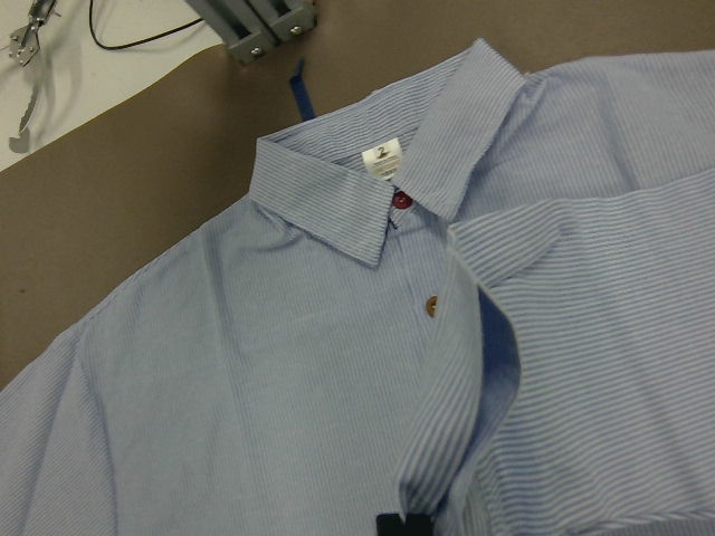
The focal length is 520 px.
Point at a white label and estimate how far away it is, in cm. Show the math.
Location: (383, 159)
Opposite edges: (366, 169), (401, 154)
Apparent size = sqrt((401 - 366)^2 + (169 - 154)^2) = 38 px
Physical size ≈ 2.5 cm
Distance from the camera = focal length * physical size / apparent size = 520 * 2.5 / 38 = 34.2 cm
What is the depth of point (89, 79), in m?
0.59
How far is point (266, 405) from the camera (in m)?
0.33
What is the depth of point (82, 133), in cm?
43.1
